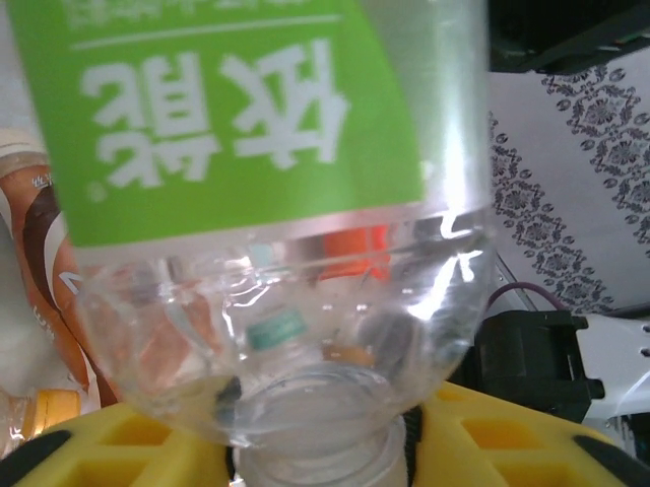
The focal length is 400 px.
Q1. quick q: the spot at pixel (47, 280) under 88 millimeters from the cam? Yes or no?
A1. No.

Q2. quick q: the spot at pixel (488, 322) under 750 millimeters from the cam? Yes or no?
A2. Yes.

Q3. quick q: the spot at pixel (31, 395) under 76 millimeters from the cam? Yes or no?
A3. No.

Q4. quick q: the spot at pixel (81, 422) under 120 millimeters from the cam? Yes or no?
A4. Yes.

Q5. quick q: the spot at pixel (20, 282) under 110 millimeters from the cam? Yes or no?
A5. No.

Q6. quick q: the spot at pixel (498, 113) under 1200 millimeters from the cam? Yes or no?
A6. Yes.

